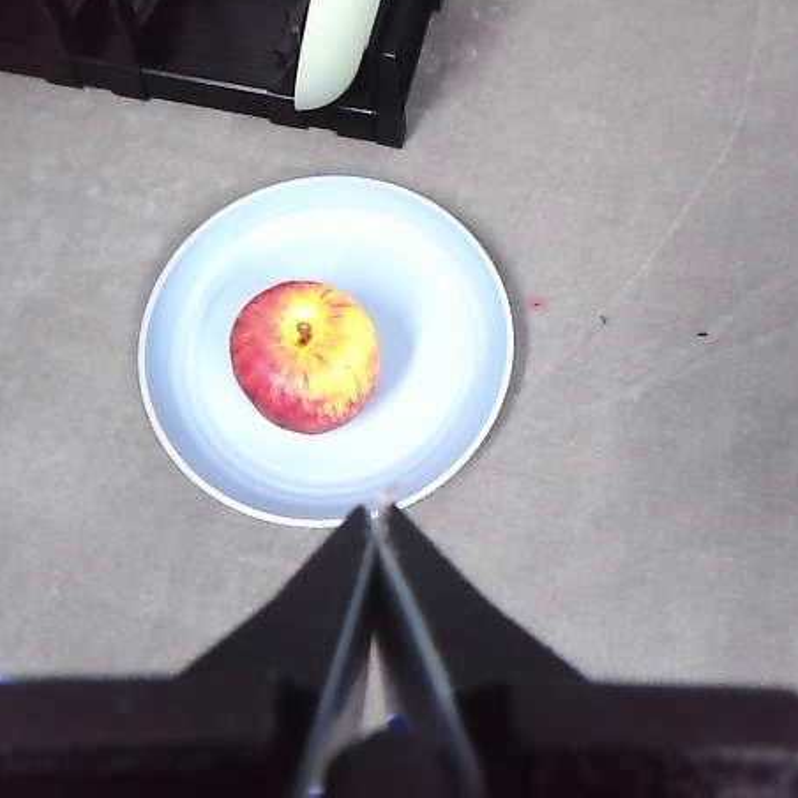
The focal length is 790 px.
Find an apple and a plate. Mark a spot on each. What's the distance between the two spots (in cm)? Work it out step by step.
Apple: at (304, 339), depth: about 37.1 cm
Plate: at (375, 240), depth: about 46.2 cm
Offset in the image plane: about 6.9 cm
Depth offset = 46.2 - 37.1 = 9.1 cm
Straight-line distance = sqrt(offset in the image plane^2 + depth offset^2) = sqrt(6.9^2 + 9.1^2) = 11.4 cm
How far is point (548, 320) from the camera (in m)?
0.44
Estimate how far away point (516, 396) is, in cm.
42.8
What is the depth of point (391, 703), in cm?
11.2
